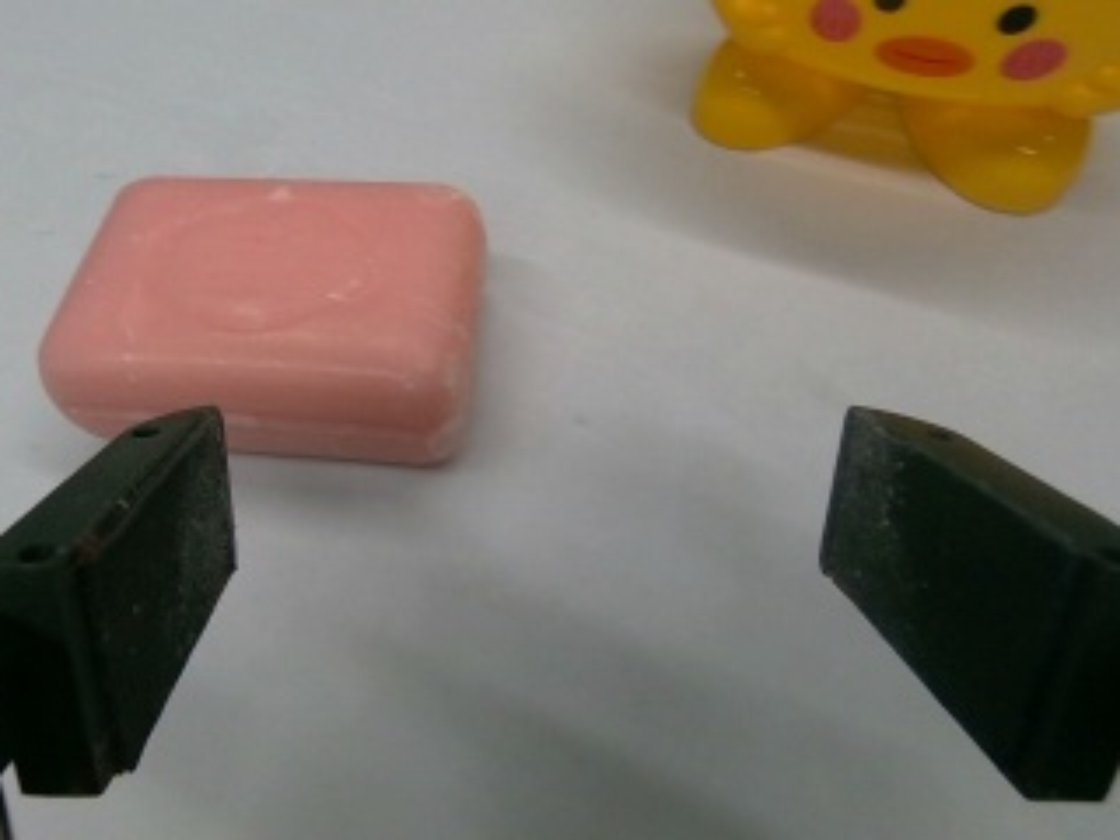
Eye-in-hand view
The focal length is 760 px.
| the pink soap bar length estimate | 75 millimetres. |
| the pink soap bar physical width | 54 millimetres. |
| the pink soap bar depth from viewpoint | 134 millimetres. |
